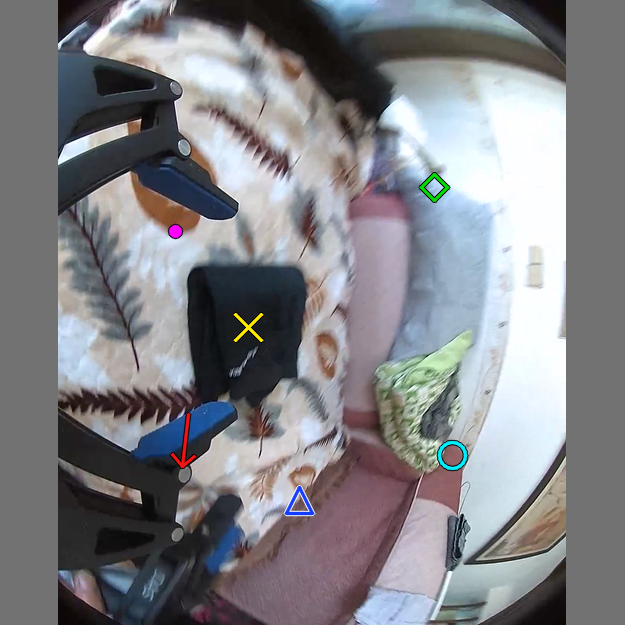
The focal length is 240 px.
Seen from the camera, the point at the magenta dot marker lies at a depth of 22.8 centimeters.
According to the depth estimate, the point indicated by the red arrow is 6.4 centimeters from the camera.
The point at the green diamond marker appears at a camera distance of 55.8 centimeters.
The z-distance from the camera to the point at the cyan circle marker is 74.8 centimeters.
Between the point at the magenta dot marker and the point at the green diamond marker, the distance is 67.3 centimeters.
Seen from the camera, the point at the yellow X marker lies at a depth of 28.5 centimeters.
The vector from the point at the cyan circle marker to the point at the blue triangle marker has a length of 68.5 centimeters.
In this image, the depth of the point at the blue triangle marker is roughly 54.0 centimeters.
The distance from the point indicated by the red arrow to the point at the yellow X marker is 22.5 centimeters.
